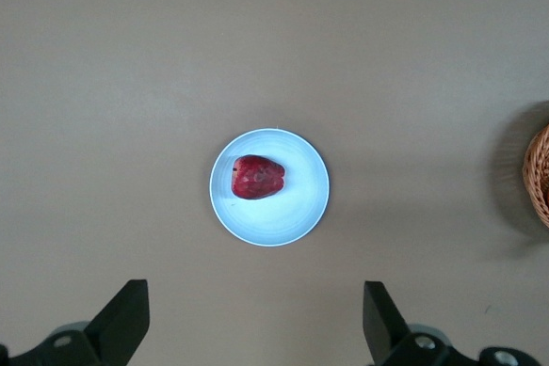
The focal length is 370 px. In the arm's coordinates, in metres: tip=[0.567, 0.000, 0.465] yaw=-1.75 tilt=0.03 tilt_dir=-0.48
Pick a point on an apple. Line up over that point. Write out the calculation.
Apple: at (258, 176)
Spot straight below the gripper: (270, 188)
Error right in the picture ≈ -0.019 m
Error up in the picture ≈ 0.021 m
Picture right, in the arm's axes = (cos(yaw), sin(yaw)) = (cos(-1.75), sin(-1.75)) = (-0.178, -0.984)
Picture up, in the arm's axes = (-sin(yaw), cos(yaw)) = (0.984, -0.178)
Move = error right × picture right + error up × picture up = -0.019 × (-0.178, -0.984) + 0.021 × (0.984, -0.178) = (0.024, 0.015) m
Goal = tip + move = (0.567, 0.000) + (0.024, 0.015) = (0.591, 0.015) m
Length of the move = √(0.024² + 0.015²) = 0.028 m
Lined up already (within 0.02 m)? 0.028 ≥ 0.02, so no
